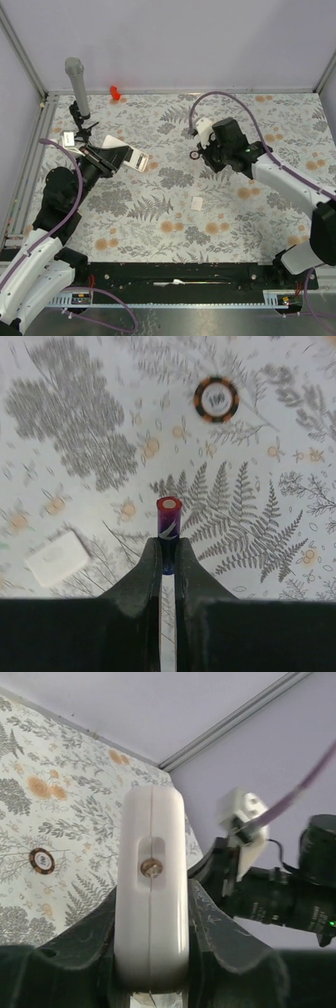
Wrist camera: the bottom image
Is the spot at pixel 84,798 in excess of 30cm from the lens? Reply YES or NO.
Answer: YES.
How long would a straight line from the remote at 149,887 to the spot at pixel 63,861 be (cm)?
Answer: Approximately 45.9cm.
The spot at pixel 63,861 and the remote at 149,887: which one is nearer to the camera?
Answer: Should be the remote at 149,887.
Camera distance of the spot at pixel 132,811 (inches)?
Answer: About 3.8in from the camera.
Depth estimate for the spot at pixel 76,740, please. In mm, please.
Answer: It's roughly 717mm from the lens.
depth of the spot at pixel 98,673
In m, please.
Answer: Close to 0.673m.
